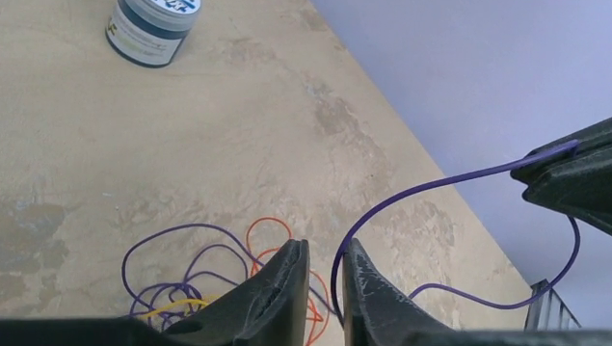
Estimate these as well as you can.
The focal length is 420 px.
What's the z-distance of the point at <385, 161> from the camera?
A. 27 cm
B. 13 cm
C. 57 cm
C
Calculate the distance from the point at <490, 96> to the point at <154, 280>.
A. 52 cm
B. 29 cm
C. 92 cm
A
distance camera the point at <288, 231>
A. 23 cm
B. 71 cm
C. 41 cm
C
I'd like to know the distance between the point at <116, 306> and the point at <288, 231>.
A. 17 cm
B. 33 cm
A
the point at <323, 209> or the point at <116, 306> nearer to camera
A. the point at <116, 306>
B. the point at <323, 209>
A
Which one is closer up, the point at <490, 96> or the point at <294, 274>?
A. the point at <294, 274>
B. the point at <490, 96>
A
